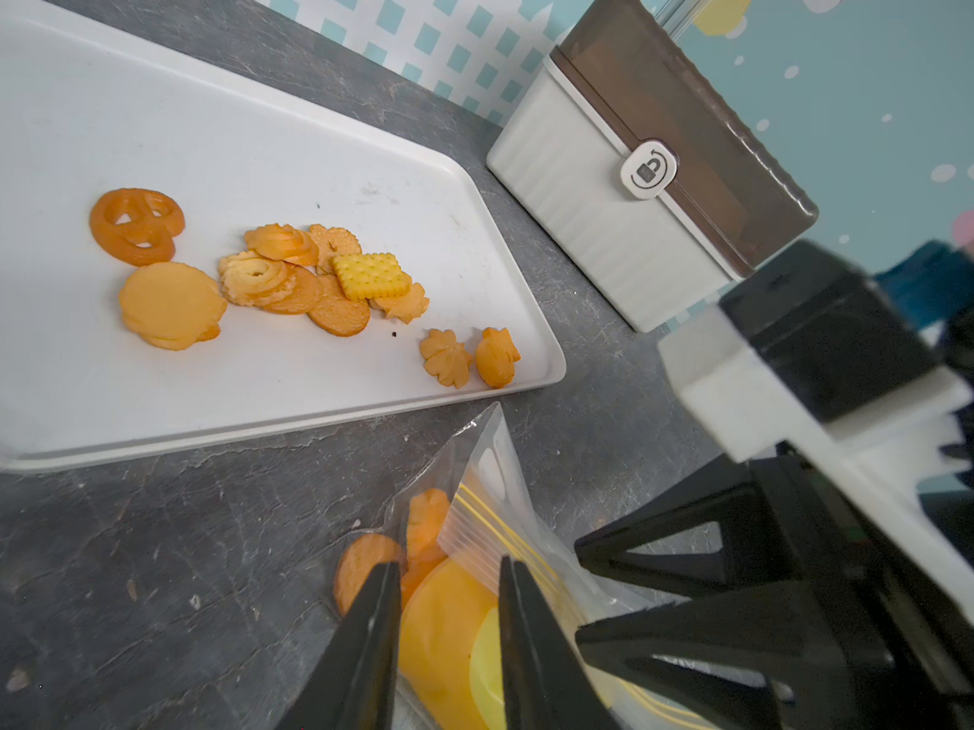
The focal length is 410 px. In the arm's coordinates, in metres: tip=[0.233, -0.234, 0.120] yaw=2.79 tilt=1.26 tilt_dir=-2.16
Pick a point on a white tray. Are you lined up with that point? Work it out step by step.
White tray: pixel (72, 110)
Spot straight below the gripper: (290, 645)
Gap right in the picture ≈ -0.176 m
Gap up in the picture ≈ 0.217 m
Picture right, in the arm's axes = (cos(yaw), sin(yaw)) = (cos(2.79), sin(2.79)) = (-0.939, 0.344)
Picture up, in the arm's axes = (-sin(yaw), cos(yaw)) = (-0.344, -0.939)
Move = gap right × picture right + gap up × picture up = -0.176 × (-0.939, 0.344) + 0.217 × (-0.344, -0.939) = (0.091, -0.264) m
New position = tip + move = (0.233, -0.234) + (0.091, -0.264) = (0.324, -0.498) m
Distance to move = √(0.091² + (-0.264)²) = 0.279 m
Lined up (within 0.02 m)? 0.279 ≥ 0.02, so no
